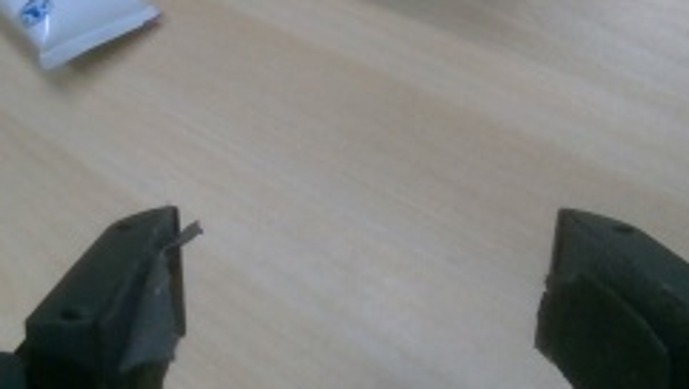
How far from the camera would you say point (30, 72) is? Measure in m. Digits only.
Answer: 0.223
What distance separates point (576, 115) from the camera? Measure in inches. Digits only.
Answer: 7.5
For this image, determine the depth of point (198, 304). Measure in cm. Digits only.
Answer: 16.6
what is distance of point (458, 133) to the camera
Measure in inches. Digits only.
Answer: 7.5
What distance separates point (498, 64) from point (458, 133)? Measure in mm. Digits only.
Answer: 31
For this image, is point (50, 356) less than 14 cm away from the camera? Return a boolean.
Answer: True
